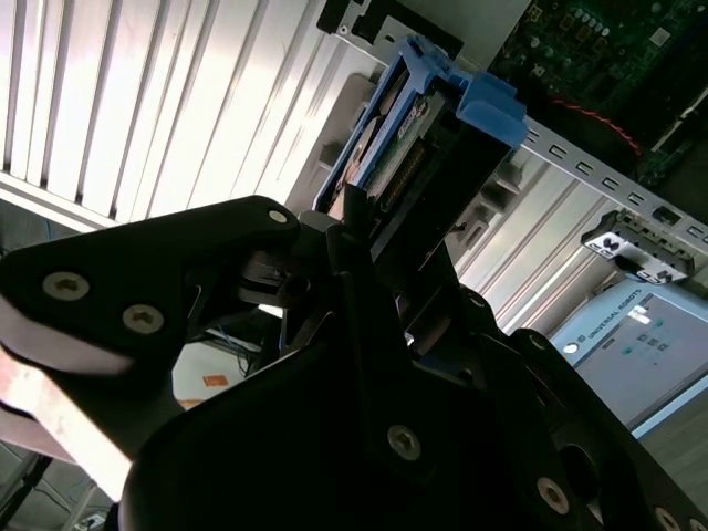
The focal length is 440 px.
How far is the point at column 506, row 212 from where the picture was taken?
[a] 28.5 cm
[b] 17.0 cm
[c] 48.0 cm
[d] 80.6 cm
[c] 48.0 cm
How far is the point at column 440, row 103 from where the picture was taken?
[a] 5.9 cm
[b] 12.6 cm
[b] 12.6 cm
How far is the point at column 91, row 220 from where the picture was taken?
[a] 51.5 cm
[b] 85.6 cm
[a] 51.5 cm
